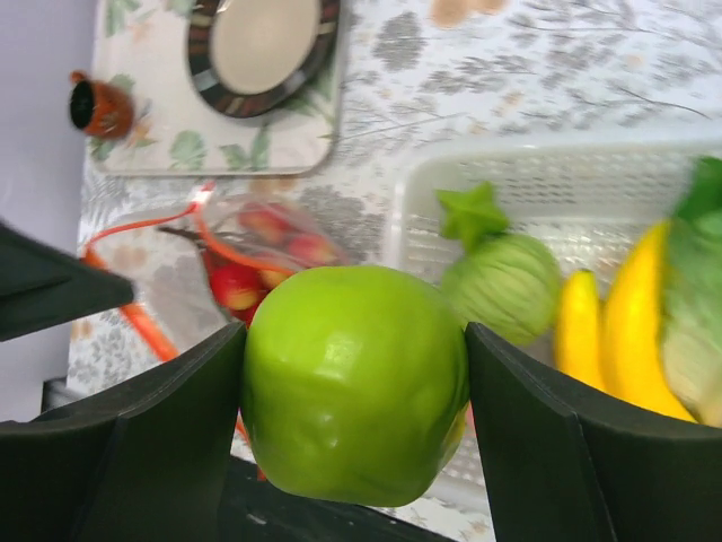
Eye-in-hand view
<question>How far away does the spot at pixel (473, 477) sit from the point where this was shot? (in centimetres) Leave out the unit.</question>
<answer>33.4</answer>
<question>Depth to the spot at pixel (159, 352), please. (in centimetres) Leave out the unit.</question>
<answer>27.4</answer>
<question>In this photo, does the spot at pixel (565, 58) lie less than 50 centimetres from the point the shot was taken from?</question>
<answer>Yes.</answer>
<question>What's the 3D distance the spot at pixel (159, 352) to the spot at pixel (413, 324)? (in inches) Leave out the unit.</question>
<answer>8.2</answer>
